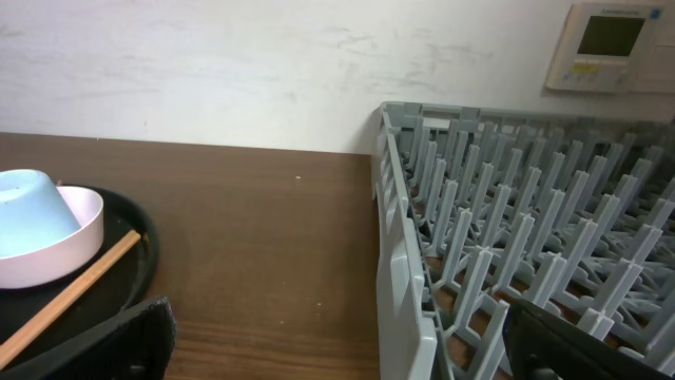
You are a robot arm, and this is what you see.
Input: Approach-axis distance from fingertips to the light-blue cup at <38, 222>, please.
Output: Approx. 7.5 in
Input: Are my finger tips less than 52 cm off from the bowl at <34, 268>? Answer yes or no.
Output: Yes
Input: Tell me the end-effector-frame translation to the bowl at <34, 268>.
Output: Left: 10.4 in; down: 4.6 in; forward: 6.6 in
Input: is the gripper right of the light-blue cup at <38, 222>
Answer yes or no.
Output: Yes
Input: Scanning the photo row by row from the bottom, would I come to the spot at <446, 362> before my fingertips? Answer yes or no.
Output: Yes
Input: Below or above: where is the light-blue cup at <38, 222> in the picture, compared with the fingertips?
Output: Above
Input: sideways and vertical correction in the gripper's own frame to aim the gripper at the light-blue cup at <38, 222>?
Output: Left: 10.5 in; down: 3.2 in
